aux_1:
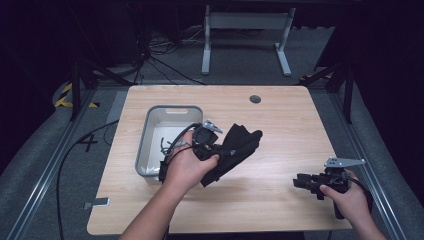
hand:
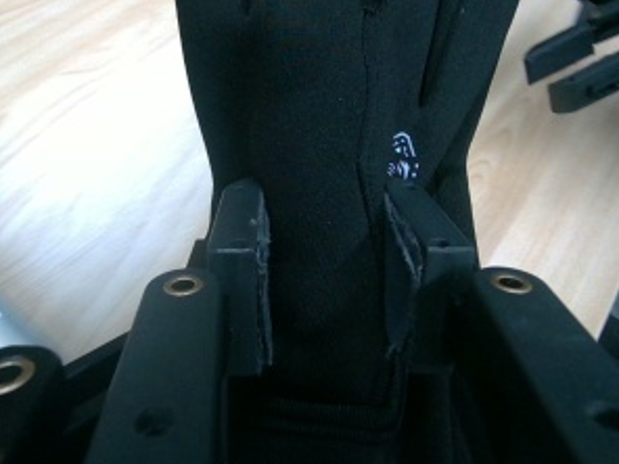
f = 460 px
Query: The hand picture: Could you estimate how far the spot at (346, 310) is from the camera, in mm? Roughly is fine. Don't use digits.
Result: One hundred two millimetres.
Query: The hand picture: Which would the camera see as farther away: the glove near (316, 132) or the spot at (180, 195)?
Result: The spot at (180, 195).
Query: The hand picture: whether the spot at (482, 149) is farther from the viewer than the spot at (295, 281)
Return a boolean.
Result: True
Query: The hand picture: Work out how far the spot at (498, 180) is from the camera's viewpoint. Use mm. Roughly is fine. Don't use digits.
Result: Three hundred seventeen millimetres.
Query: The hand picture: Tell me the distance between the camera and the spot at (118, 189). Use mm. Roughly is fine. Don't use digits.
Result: Two hundred fifty millimetres.
